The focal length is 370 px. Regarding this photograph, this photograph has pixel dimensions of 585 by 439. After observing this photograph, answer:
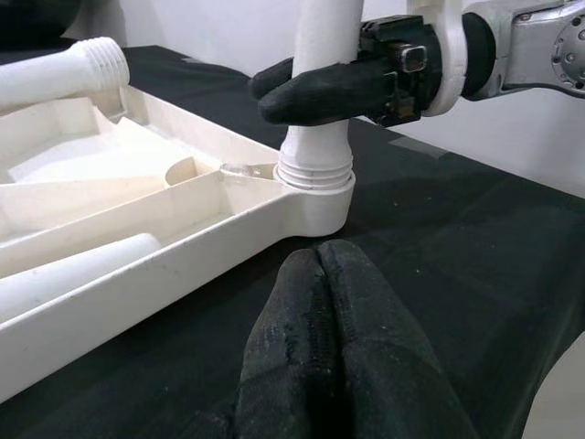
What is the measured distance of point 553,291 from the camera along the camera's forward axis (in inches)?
9.95

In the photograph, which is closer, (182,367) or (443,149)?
(182,367)

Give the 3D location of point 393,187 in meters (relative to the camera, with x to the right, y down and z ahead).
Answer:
(0.093, -0.032, 0.359)

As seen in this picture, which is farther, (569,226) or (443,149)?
(443,149)

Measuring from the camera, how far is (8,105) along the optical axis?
1.234 ft

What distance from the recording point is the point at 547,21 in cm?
21.2

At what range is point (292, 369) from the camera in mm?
57

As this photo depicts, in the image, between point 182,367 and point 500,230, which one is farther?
point 500,230

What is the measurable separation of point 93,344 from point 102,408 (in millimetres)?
29

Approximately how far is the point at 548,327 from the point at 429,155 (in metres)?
0.244

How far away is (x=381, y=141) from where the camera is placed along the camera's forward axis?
0.455 m

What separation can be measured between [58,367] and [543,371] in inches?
9.57

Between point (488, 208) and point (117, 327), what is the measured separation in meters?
0.312

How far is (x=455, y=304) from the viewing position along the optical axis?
237 millimetres

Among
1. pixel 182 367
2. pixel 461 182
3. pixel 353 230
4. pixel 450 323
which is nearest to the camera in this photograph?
pixel 182 367

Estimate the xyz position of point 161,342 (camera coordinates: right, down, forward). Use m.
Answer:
(-0.069, 0.062, 0.190)

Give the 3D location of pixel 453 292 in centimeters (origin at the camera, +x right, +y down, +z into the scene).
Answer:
(10.3, 4.7, 24.5)

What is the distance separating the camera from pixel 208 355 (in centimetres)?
18.5

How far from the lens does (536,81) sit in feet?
0.748

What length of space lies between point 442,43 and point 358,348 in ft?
0.668

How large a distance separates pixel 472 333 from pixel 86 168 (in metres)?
0.331

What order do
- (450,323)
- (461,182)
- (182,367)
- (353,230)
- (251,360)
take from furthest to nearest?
1. (461,182)
2. (353,230)
3. (450,323)
4. (182,367)
5. (251,360)

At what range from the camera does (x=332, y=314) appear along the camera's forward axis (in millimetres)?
69
